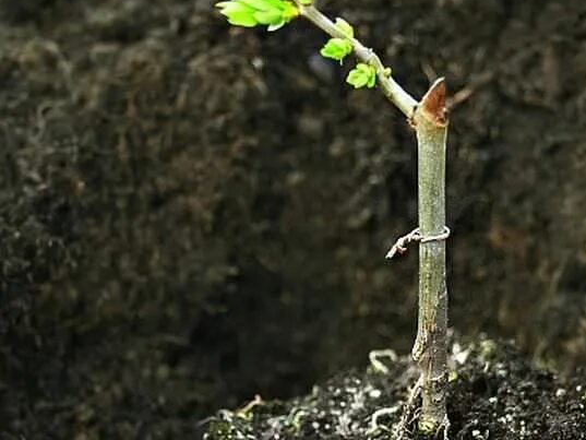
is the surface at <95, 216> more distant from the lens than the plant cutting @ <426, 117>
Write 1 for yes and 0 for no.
1
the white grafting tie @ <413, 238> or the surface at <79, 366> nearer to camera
the white grafting tie @ <413, 238>
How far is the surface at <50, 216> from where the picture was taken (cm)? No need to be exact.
57 centimetres
